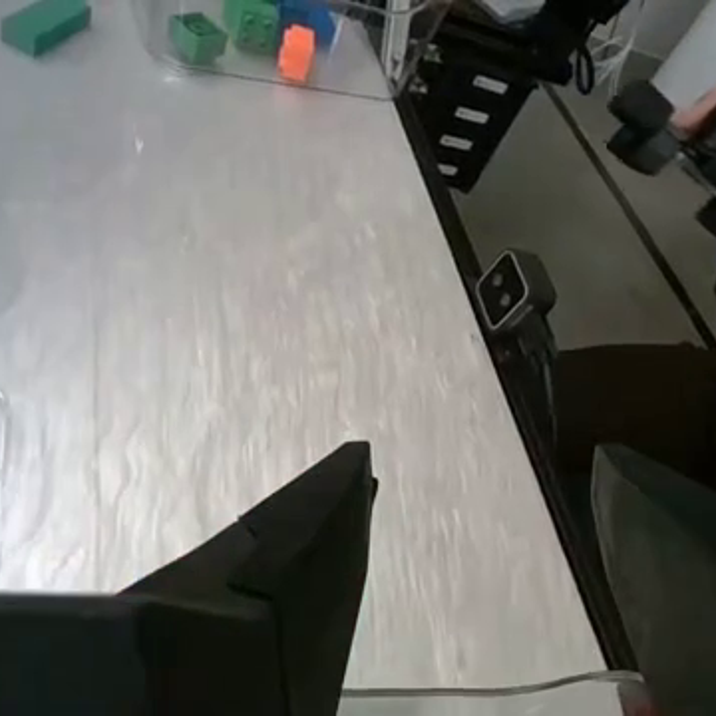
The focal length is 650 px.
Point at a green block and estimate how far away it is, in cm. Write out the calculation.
Pixel: (197, 38)
Opposite edges: (172, 38), (225, 38)
Apparent size = 225 − 172 = 53 px
True size ≈ 4.1 cm
Distance = focal length × true size ÷ apparent size = 650 × 4.1 ÷ 53 = 50.3 cm
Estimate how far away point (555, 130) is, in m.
2.65
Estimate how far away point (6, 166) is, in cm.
38.2
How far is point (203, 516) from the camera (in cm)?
30.3
